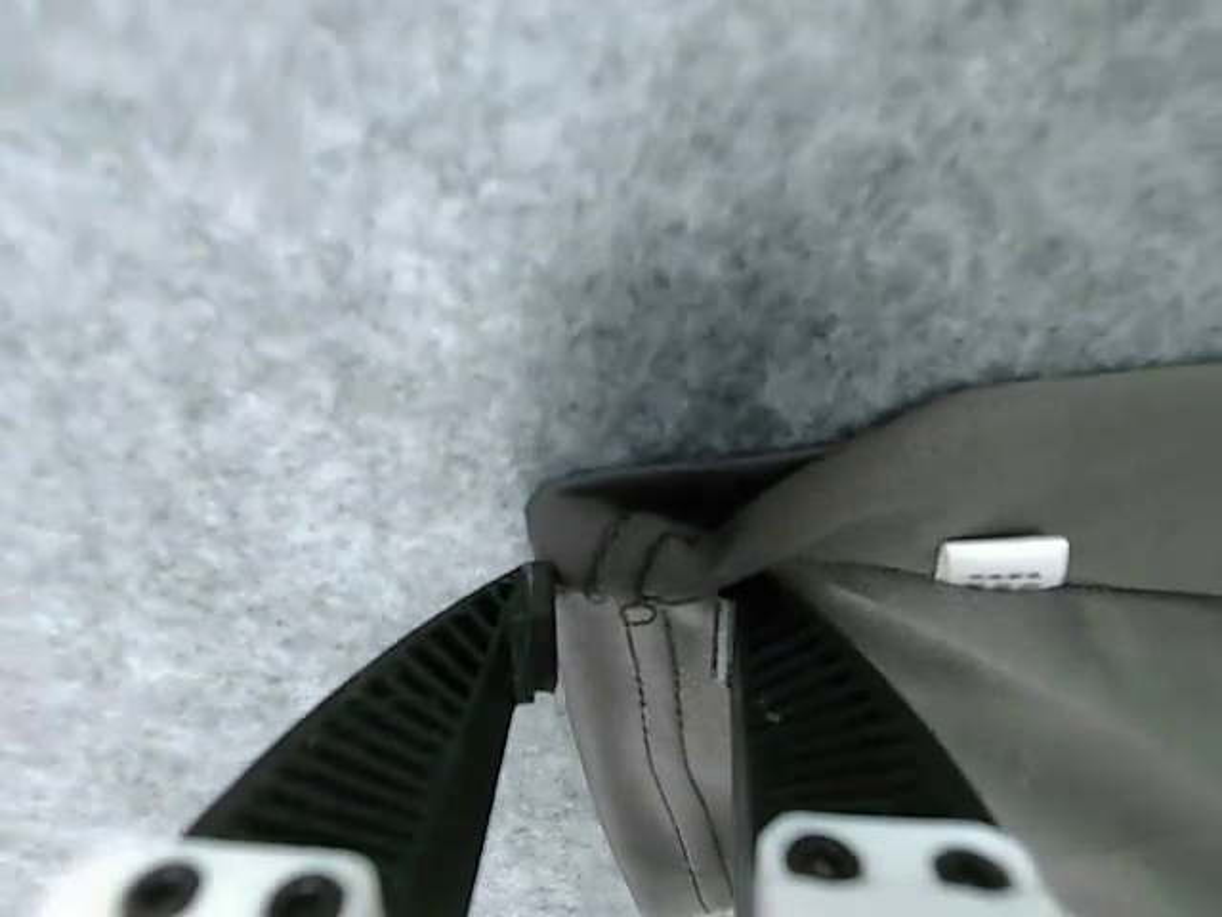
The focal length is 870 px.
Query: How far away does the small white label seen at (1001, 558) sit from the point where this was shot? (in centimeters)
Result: Seen from the camera, the small white label seen at (1001, 558) lies at a depth of 11.9 cm.
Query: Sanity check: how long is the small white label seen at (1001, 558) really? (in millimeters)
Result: Judging from the image, the small white label seen at (1001, 558) is about 18 mm long.
